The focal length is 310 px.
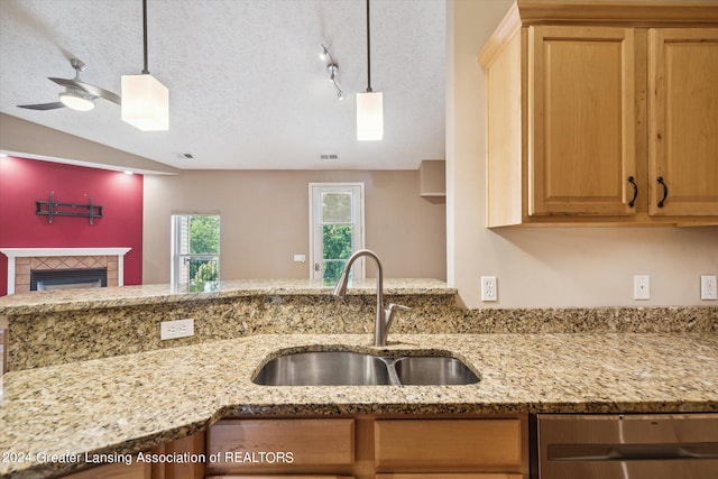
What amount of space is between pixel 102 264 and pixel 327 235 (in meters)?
3.50

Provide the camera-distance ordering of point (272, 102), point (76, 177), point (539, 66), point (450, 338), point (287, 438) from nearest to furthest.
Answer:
point (287, 438) → point (539, 66) → point (450, 338) → point (272, 102) → point (76, 177)

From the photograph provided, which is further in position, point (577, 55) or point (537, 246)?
point (537, 246)

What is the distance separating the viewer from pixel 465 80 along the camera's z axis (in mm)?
1445

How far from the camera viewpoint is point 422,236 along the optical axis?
542 cm

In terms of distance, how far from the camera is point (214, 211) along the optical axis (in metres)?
5.33

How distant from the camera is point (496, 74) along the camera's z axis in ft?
4.38

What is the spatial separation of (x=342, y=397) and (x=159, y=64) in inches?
128

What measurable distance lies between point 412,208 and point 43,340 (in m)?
4.88

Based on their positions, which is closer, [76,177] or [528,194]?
[528,194]

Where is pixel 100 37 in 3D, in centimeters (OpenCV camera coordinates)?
(-204, -159, 244)

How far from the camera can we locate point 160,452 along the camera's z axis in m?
0.74

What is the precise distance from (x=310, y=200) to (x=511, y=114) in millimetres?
4406

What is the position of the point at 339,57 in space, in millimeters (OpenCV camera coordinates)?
(-170, -1576, 2688)

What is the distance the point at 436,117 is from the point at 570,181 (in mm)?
2849

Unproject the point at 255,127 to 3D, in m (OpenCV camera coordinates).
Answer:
(-1.29, -1.39, 3.85)

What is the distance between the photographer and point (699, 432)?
822mm

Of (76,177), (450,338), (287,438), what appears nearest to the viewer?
(287,438)

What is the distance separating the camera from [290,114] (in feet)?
11.7

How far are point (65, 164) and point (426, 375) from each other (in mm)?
5670

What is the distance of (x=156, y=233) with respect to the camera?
5312mm

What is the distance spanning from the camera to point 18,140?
362 cm

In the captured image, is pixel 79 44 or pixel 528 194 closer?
pixel 528 194
